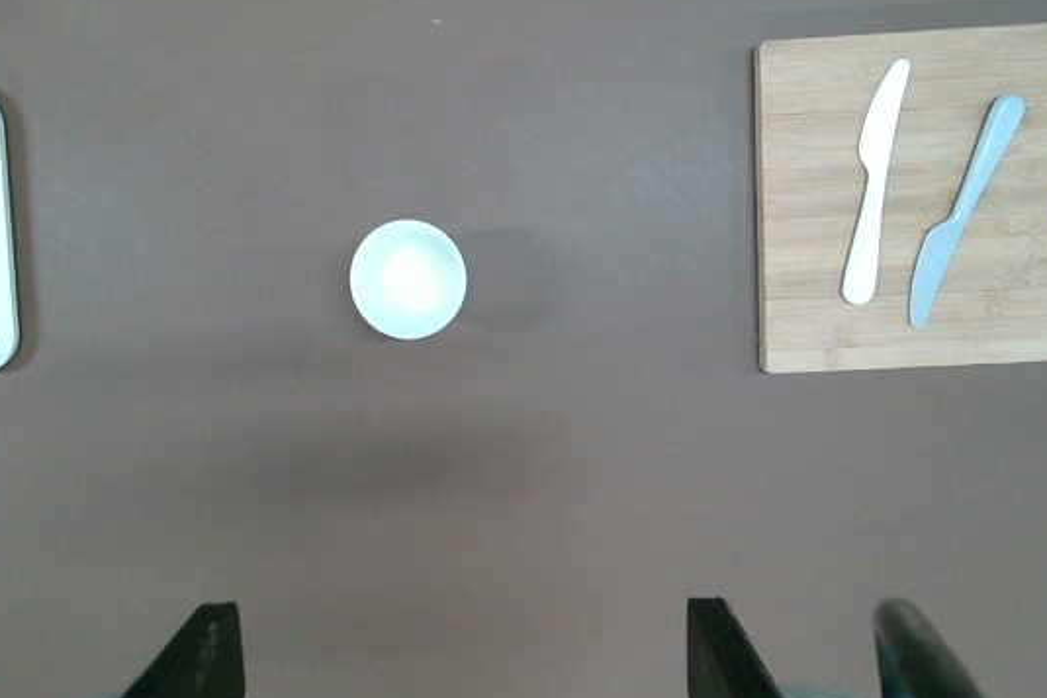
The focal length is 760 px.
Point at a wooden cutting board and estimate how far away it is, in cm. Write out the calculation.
Location: (1028, 294)
Opposite edges: (941, 31), (955, 363)
Size in pixels = √((955 − 941)² + (363 − 31)²) = 332 px
Actual size ≈ 23.9 cm
Depth = focal length × actual size / size in pixels = 760 × 23.9 / 332 = 54.7 cm
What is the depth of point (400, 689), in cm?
60.9
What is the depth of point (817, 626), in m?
0.593
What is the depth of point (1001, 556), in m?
0.583
